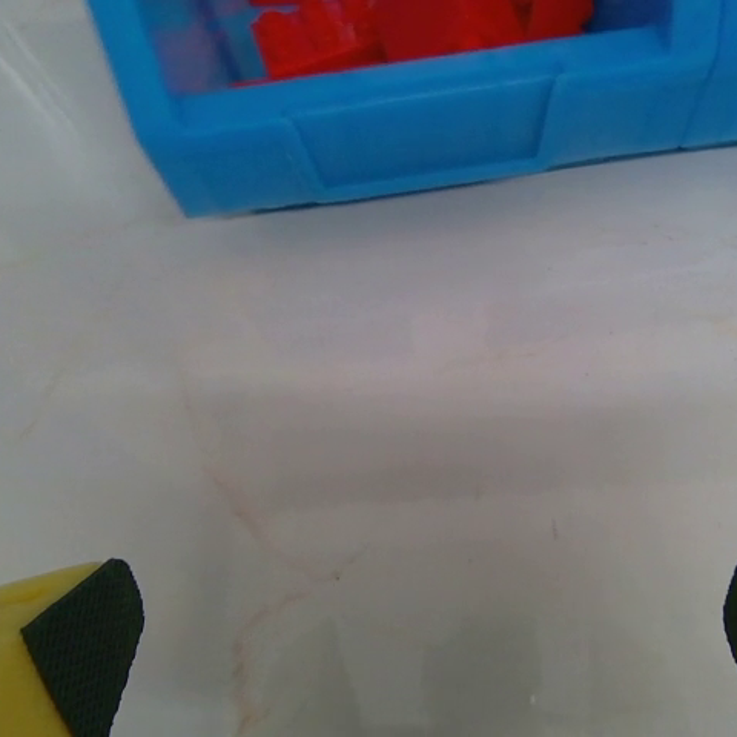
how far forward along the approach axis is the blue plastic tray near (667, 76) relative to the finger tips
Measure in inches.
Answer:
4.0
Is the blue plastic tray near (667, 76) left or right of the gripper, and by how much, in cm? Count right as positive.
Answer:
+6.1
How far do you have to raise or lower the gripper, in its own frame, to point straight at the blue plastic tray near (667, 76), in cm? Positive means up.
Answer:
+7.3
